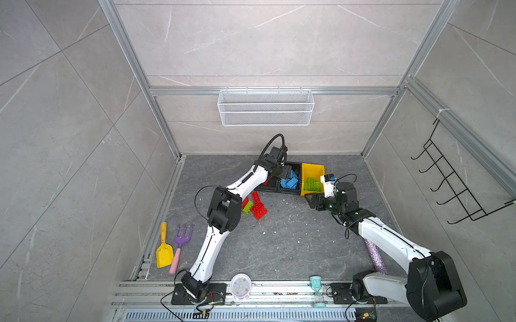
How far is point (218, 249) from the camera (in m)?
0.655
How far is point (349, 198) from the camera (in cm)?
65.5
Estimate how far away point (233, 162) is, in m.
1.195
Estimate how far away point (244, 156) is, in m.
1.232
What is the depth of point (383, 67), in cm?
87.4
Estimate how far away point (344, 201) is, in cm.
66.1
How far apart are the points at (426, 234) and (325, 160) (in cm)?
59.5
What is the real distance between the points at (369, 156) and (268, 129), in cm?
67.4
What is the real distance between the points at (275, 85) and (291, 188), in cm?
51.7
